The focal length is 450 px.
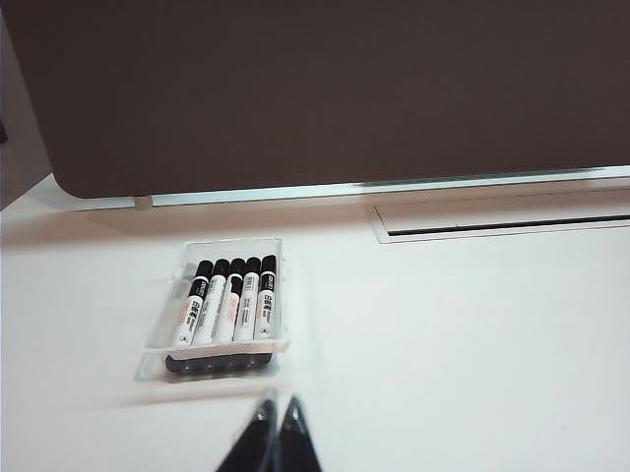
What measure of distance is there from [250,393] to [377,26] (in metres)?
0.423

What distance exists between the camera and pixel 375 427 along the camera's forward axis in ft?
0.936

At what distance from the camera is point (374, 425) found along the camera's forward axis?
0.938 feet

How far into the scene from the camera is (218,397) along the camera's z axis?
0.311 meters

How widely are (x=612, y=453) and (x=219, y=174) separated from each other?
19.64 inches

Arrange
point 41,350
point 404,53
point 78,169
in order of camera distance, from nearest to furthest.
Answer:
point 41,350 < point 404,53 < point 78,169

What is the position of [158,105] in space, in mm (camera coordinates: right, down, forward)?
(-197, -158, 539)

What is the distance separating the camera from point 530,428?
28.0cm

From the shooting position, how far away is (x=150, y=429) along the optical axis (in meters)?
0.290

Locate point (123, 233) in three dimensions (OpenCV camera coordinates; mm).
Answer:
(-246, -5, 553)

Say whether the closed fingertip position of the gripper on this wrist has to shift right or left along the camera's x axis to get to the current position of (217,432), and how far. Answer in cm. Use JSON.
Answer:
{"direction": "left", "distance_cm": 5.8}

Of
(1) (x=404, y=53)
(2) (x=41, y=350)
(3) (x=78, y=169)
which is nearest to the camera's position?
(2) (x=41, y=350)

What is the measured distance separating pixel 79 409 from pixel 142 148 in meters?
0.351

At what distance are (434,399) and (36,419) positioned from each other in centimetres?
26.7

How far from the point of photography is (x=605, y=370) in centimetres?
32.1

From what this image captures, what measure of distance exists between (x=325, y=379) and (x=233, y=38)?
390 mm

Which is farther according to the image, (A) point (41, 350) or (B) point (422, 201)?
(B) point (422, 201)

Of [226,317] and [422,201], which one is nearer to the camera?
[226,317]

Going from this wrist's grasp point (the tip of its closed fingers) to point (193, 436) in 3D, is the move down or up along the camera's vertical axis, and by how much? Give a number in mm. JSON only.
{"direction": "down", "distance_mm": 88}

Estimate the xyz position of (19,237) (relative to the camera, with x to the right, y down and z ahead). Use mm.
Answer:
(-373, 0, 550)

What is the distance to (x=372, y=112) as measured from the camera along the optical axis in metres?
0.570

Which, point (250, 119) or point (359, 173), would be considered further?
point (359, 173)

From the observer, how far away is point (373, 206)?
602mm

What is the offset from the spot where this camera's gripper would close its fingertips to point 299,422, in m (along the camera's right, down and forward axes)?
(-0.006, 0.083, 0.197)

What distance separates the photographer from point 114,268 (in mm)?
475

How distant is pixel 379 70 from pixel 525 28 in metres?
0.179

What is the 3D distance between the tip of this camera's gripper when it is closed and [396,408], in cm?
22.4
